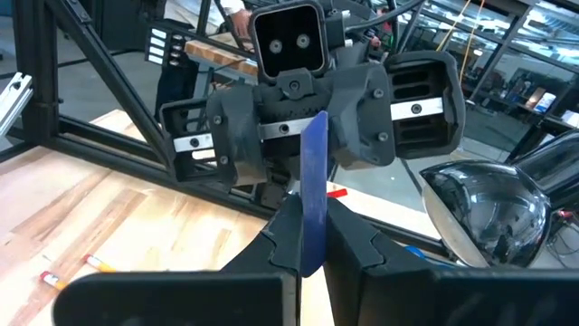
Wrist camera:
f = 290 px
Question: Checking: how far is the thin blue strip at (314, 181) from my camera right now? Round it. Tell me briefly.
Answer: About 4 inches from the camera.

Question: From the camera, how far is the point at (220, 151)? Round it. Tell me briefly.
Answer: 7 inches from the camera.

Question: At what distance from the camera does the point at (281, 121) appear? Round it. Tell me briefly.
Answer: The camera is 7 inches from the point at (281, 121).

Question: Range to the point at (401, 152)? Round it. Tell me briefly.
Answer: About 7 inches from the camera.

